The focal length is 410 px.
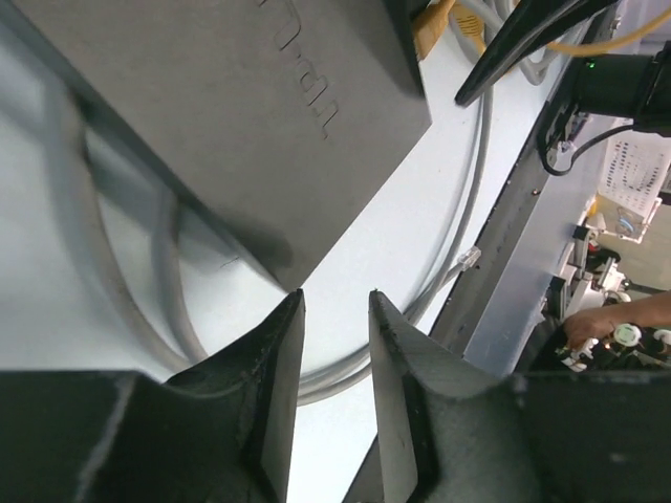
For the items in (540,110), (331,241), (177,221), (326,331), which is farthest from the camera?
(540,110)

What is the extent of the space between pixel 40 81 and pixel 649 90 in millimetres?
504

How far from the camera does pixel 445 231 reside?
1.091 ft

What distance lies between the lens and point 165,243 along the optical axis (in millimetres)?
148

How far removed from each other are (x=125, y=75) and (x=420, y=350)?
9.1cm

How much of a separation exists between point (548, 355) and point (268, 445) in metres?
1.03

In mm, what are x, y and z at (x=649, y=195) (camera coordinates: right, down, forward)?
(637, -122, 832)

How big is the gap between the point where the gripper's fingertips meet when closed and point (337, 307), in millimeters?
101

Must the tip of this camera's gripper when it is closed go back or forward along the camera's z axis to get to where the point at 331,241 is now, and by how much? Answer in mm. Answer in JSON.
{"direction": "forward", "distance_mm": 26}

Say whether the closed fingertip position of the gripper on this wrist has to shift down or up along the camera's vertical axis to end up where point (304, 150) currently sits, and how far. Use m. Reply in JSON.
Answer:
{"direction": "up", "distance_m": 0.054}

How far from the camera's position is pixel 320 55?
13.1 cm

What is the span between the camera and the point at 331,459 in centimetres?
31.8

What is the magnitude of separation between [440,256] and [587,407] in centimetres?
31.9

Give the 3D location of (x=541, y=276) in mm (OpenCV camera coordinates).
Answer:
(364, 38, 734)

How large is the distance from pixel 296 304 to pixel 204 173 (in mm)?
50

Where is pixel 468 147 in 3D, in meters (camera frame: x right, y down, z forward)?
(0.099, -0.083, 0.313)

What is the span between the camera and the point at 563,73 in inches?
17.18

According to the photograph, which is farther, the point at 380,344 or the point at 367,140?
the point at 367,140

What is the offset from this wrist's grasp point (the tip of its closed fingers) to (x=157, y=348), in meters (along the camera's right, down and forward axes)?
(-0.067, 0.018, 0.006)

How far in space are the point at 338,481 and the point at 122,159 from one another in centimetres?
31.4

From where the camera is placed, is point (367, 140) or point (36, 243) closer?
point (36, 243)

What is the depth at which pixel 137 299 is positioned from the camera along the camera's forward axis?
0.480 feet

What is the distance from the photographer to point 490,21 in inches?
8.85

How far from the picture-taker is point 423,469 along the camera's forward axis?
6.2cm

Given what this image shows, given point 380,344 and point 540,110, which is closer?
point 380,344

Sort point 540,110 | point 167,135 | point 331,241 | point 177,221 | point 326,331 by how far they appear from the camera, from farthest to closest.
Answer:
1. point 540,110
2. point 326,331
3. point 331,241
4. point 177,221
5. point 167,135

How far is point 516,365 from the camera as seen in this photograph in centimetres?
83.5
